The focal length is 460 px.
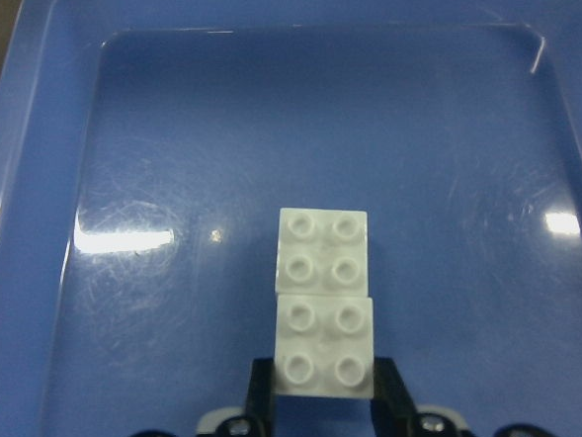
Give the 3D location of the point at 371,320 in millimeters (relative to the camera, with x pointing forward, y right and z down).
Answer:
(149, 26, 33)

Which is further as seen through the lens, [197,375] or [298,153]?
[298,153]

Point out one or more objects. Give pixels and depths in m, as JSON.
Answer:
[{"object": "blue tray", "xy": [44, 181], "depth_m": 0.180}]

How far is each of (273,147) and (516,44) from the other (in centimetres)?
13.1

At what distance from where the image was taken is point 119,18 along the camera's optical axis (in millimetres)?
221

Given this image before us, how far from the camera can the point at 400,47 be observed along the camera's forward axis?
22.4cm

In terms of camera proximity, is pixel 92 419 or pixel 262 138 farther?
pixel 262 138

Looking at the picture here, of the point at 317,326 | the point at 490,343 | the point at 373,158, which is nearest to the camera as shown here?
the point at 317,326

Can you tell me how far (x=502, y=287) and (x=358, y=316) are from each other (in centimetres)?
6.6

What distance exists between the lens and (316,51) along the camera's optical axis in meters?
0.223

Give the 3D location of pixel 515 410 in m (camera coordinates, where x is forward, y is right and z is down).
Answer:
(0.161, 0.079, 0.067)

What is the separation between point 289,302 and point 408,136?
9.8cm

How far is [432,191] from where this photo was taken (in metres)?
0.194

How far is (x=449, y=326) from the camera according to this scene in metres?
0.172

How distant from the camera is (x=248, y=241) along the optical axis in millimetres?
185

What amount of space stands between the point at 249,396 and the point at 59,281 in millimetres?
95

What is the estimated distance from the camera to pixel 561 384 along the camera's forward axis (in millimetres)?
164

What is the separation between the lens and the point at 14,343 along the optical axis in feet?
0.512
